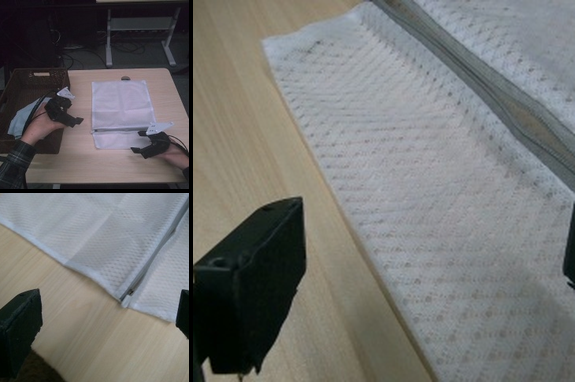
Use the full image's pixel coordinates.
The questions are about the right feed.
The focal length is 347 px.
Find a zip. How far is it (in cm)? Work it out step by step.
Position in the image: (542, 136)
Endpoints: (543, 162), (570, 130)
Span in the image = √((570 − 543)² + (162 − 130)²) = 42 px
Physical span ≈ 1.5 cm
Depth = focal length × physical span / span in the image = 347 × 1.5 / 42 = 12.4 cm
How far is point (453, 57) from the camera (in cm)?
16.6
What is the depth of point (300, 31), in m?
0.210
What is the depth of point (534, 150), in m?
0.139
